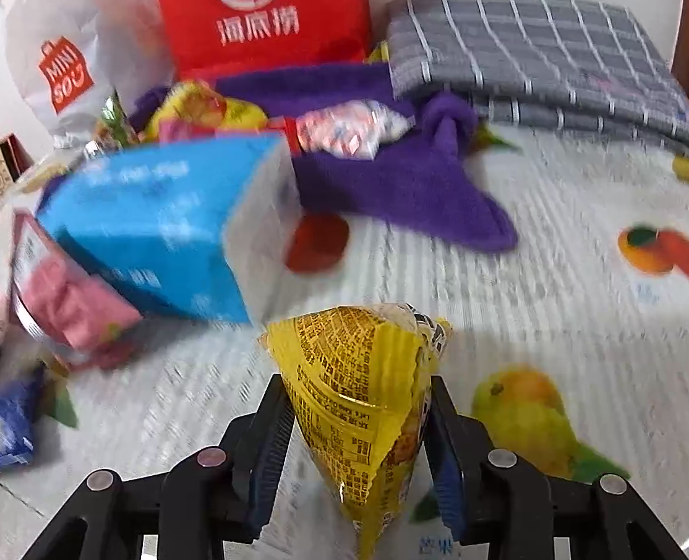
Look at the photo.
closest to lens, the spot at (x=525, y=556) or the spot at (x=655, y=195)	The spot at (x=525, y=556).
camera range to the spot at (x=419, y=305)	0.175 m.
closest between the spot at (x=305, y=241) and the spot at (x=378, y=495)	The spot at (x=378, y=495).
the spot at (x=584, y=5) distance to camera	0.317 m.
